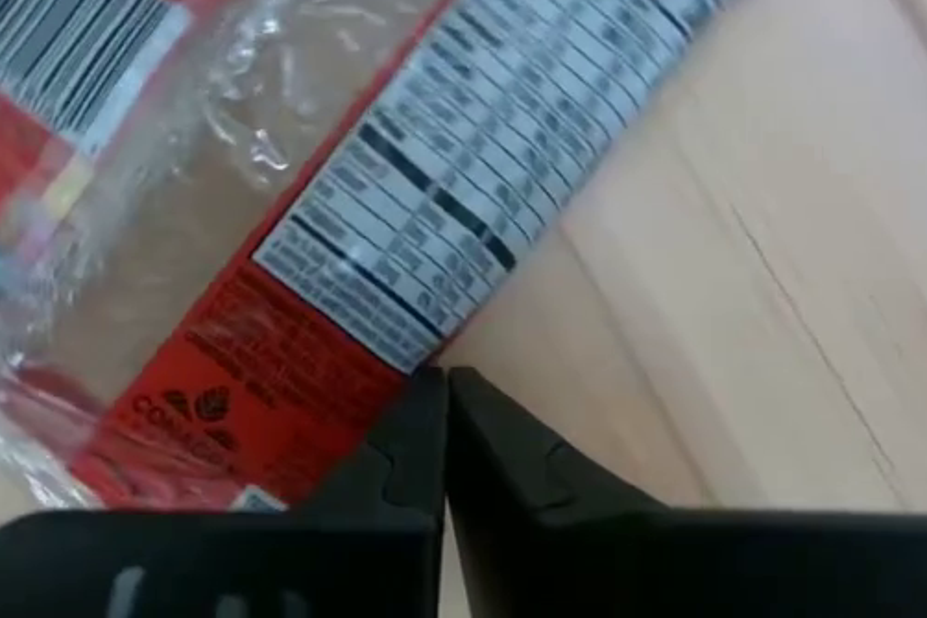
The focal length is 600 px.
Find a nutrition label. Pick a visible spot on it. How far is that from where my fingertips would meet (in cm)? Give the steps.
Where the fingertips would meet: pixel (447, 394), depth ~ 10.9 cm
Nutrition label: pixel (471, 150), depth ~ 9.8 cm
Ahead = object depth - fingertip depth = 9.8 - 10.9 = -1.1 cm
Right of the fingertips ~ 0.3 cm
Down from the fingertips ~ -4.2 cm
Distance = sqrt(ahead**2 + right**2 + down**2) = sqrt((-1.1)**2 + 0.3**2 + (-4.2)**2) = 4.4 cm
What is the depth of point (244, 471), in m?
0.10
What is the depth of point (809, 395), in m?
0.10
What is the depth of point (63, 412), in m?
0.10
